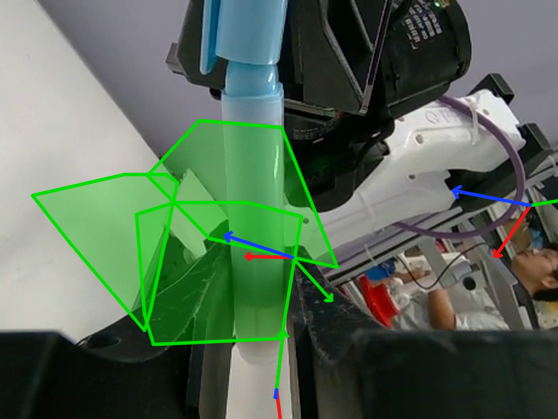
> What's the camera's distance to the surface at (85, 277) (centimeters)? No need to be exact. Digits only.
44
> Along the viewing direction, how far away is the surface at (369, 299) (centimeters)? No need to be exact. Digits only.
155
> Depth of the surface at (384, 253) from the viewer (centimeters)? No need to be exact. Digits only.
83
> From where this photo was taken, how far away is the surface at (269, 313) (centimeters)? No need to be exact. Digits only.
13
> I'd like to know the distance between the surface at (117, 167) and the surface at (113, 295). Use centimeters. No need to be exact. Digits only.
19
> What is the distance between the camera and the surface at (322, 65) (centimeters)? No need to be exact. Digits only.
14
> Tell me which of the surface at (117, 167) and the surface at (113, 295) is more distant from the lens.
surface at (117, 167)
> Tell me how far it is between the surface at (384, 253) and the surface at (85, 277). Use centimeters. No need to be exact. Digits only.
53
